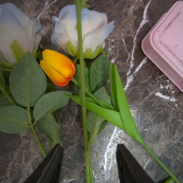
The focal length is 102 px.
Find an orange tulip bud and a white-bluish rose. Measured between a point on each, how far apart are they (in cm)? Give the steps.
Orange tulip bud: at (58, 67), depth ~ 11.6 cm
White-bluish rose: at (82, 28), depth ~ 11.8 cm
Difference across the image ~ 5.0 cm
Depth difference = 11.8 - 11.6 = 0.2 cm
Total distance = sqrt(difference across the image**2 + depth difference**2) = sqrt(5.0**2 + 0.2**2) = 5.0 cm
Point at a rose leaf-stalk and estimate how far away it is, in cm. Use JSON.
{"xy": [36, 136], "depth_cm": 13.3}
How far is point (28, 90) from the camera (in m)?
0.13
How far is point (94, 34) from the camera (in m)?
0.12
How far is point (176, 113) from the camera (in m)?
0.18
